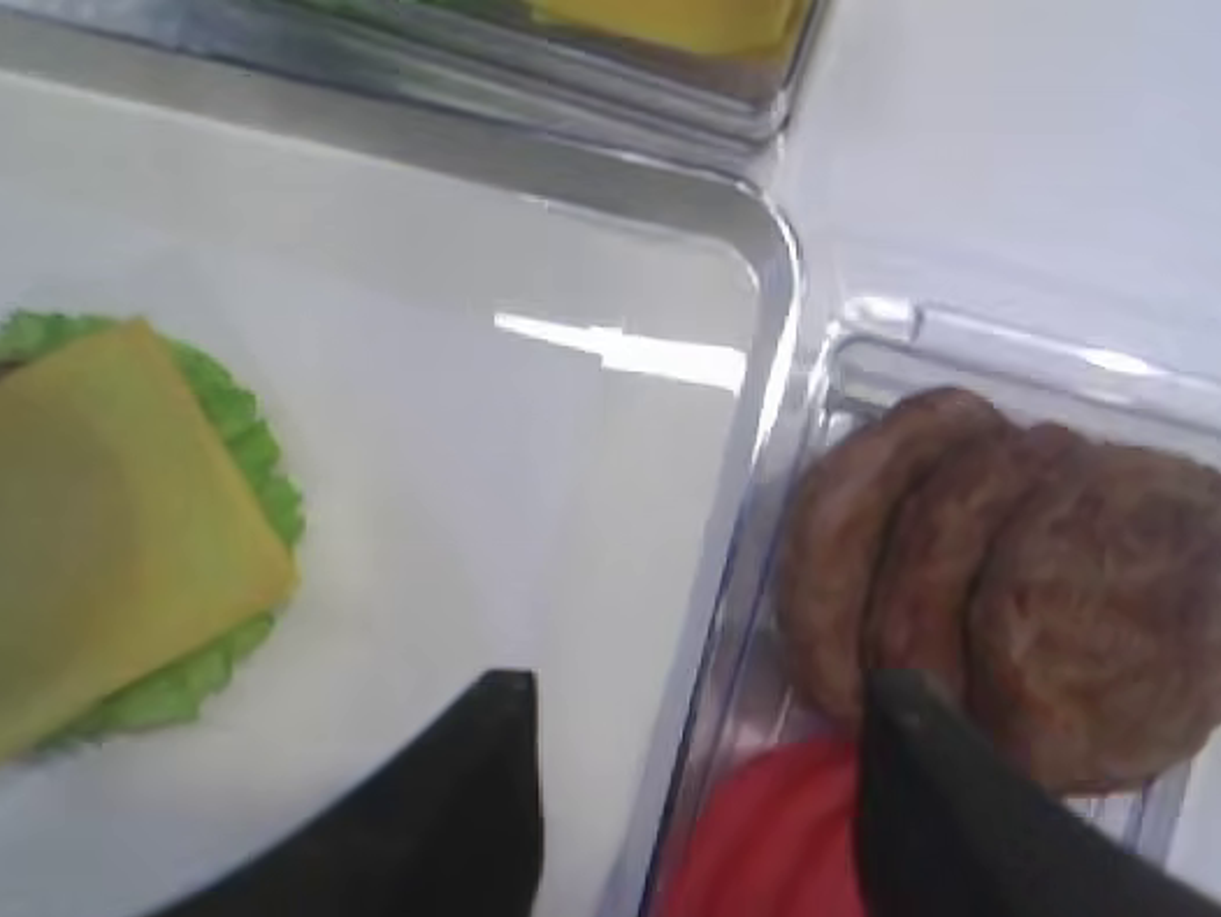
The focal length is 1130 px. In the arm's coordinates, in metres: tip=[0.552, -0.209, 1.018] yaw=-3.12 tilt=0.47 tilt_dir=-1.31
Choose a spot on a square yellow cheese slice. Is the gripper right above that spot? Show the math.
Square yellow cheese slice: at (82, 535)
Going straight down, the gripper lands at: (771, 673)
Offset right in the image ≈ -0.162 m
Offset up in the image ≈ 0.033 m
Image right, in the arm's axes = (cos(yaw), sin(yaw)) = (cos(-3.12), sin(-3.12)) = (-1.000, -0.022)
Image up, in the arm's axes = (-sin(yaw), cos(yaw)) = (0.022, -1.000)
Move = offset right × image right + offset up × image up = -0.162 × (-1.000, -0.022) + 0.033 × (0.022, -1.000) = (0.163, -0.029) m
New position = tip + move = (0.552, -0.209) + (0.163, -0.029) = (0.715, -0.238) m
Distance to move = √(0.163² + (-0.029)²) = 0.166 m
Lined up (within 0.02 m)? 0.166 ≥ 0.02, so no
